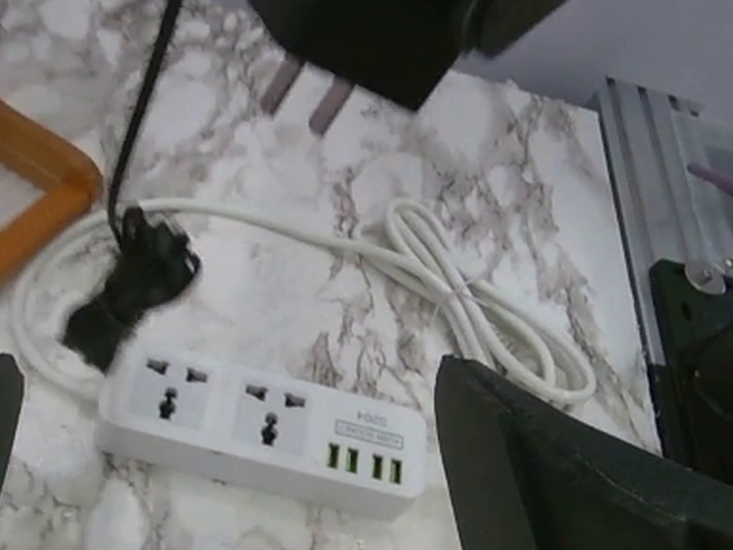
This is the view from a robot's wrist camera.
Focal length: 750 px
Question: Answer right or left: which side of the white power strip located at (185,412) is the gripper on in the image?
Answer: Right

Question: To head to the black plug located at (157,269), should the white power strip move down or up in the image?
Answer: Up

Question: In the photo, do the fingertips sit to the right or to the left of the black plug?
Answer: Right

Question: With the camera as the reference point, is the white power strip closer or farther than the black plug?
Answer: Farther

